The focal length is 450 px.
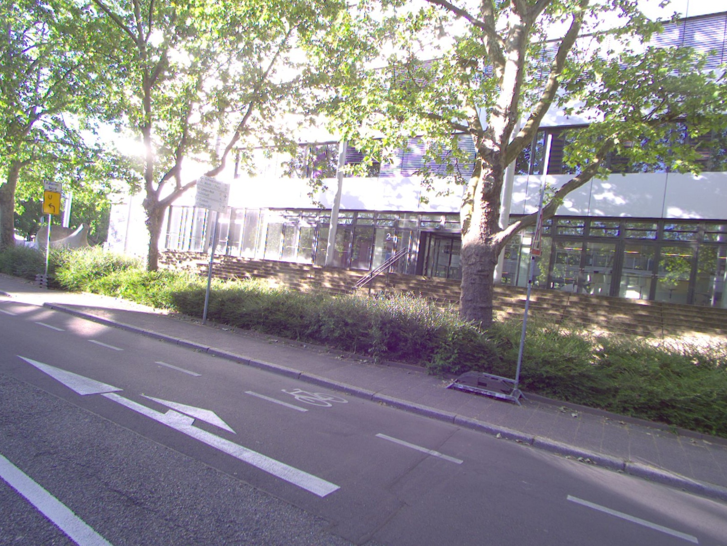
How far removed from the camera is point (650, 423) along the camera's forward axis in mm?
6744

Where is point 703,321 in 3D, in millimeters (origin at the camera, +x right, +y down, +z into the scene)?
(9587, 1336, 13231)

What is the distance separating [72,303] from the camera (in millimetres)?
11962

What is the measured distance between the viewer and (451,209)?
2192 cm

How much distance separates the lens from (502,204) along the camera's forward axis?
29.4 ft

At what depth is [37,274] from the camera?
50.7ft

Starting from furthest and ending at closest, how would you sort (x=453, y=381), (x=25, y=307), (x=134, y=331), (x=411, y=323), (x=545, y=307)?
(x=545, y=307), (x=25, y=307), (x=134, y=331), (x=411, y=323), (x=453, y=381)

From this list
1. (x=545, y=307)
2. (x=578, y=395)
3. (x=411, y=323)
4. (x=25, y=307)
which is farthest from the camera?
(x=545, y=307)

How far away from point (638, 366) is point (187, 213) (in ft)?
98.3

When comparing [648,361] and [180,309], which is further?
[180,309]

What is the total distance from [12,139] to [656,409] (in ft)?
66.3

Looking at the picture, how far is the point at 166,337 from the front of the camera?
9.09 m

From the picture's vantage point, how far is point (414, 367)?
27.9 ft

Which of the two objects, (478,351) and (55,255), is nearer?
(478,351)

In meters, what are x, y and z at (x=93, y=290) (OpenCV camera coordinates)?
(-8.63, 0.53, 13.86)

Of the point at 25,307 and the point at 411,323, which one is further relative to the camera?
the point at 25,307

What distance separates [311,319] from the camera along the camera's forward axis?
10.0 metres

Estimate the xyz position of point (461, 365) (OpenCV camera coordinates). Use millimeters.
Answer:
(1774, 1617, 8199)

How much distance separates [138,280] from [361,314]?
7549 mm

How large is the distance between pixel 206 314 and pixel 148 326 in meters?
1.41

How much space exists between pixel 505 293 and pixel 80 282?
14.2m

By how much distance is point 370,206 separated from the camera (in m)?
24.1

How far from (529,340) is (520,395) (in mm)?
1120
